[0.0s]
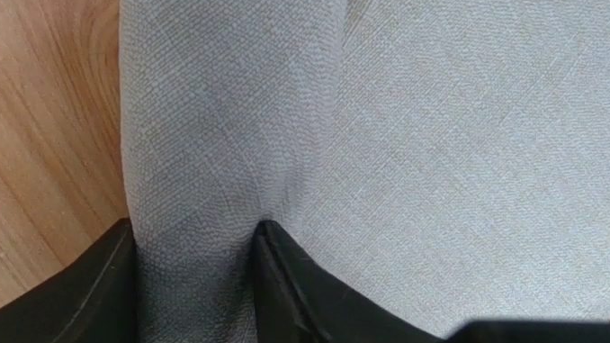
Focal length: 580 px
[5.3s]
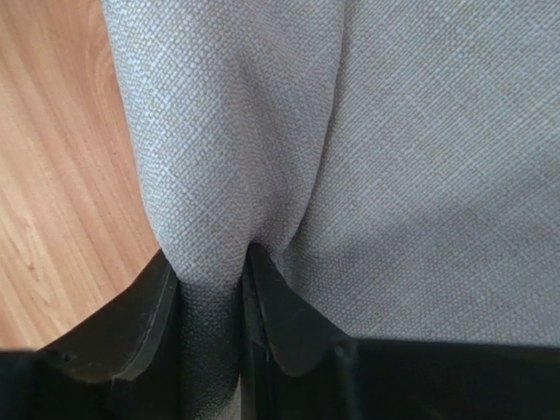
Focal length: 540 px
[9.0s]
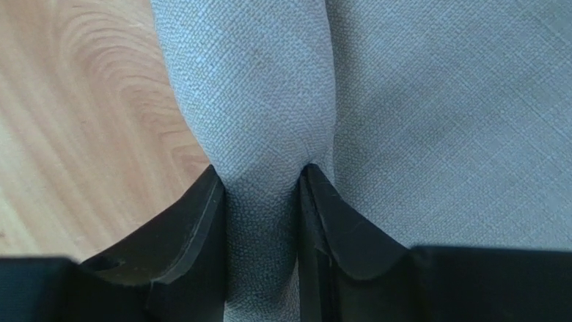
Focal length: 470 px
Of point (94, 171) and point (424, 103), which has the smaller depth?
The closer one is point (424, 103).
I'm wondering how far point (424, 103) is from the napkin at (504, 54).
Straight line: 0.025m.
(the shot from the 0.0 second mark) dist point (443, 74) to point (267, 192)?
I get 0.072m.
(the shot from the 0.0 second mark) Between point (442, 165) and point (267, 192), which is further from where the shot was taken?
Point (442, 165) is deeper.
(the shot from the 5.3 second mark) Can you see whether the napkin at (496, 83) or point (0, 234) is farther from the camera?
It's point (0, 234).
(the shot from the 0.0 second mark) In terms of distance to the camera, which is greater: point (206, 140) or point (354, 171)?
Looks like point (354, 171).
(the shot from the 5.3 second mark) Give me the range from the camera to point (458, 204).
0.129m or so.
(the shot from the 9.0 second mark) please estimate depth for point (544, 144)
0.139m or so.
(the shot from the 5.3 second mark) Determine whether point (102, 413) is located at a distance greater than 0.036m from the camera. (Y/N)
Y
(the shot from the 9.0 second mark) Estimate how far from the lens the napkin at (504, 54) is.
Close to 0.132m.
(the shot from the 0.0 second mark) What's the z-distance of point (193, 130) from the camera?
0.124m or so.
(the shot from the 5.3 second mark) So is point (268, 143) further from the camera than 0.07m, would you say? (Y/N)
Y
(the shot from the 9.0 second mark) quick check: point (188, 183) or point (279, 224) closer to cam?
Point (279, 224).
